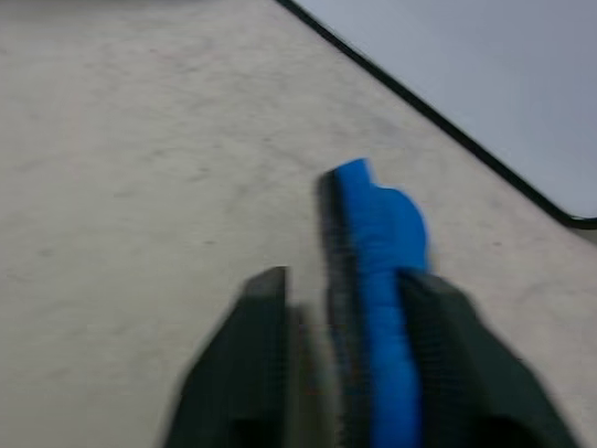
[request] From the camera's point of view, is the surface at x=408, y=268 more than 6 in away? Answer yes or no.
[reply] No
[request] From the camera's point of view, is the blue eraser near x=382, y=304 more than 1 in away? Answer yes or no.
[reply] Yes
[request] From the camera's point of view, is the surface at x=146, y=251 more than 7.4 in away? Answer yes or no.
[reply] No
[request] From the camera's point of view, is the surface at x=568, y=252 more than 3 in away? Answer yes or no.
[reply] Yes
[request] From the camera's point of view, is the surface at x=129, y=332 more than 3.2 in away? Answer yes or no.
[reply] Yes
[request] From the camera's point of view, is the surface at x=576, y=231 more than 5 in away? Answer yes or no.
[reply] Yes
